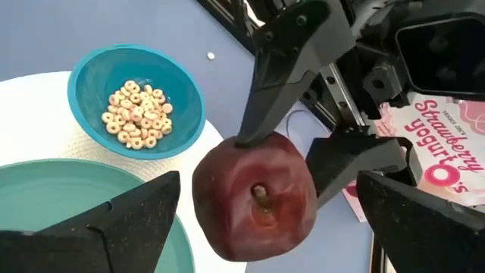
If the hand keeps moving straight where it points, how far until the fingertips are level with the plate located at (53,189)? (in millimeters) 112 mm
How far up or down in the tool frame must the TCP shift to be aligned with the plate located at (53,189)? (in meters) 0.077 m down
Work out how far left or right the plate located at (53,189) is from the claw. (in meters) 0.200 m left
